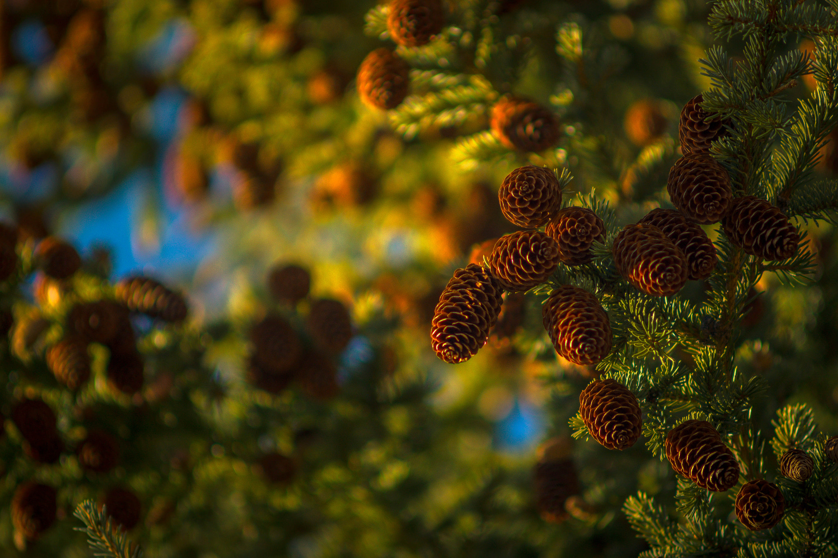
**Question:** i need the depth for the small pine cone located at (x=686, y=240)
**Answer:** 12.4 in

**Question:** What is the Euclidean distance between the surface at (x=753, y=56) and the elongated pine cone located at (x=465, y=314)?
**Answer:** 6.7 in

**Question:** Is it the case that the elongated pine cone located at (x=465, y=314) lies farther from the camera than the surface at (x=400, y=19)?
**Answer:** no

**Question:** Distance from the small pine cone located at (x=686, y=240) to the surface at (x=623, y=421)?
**Answer:** 3.2 in

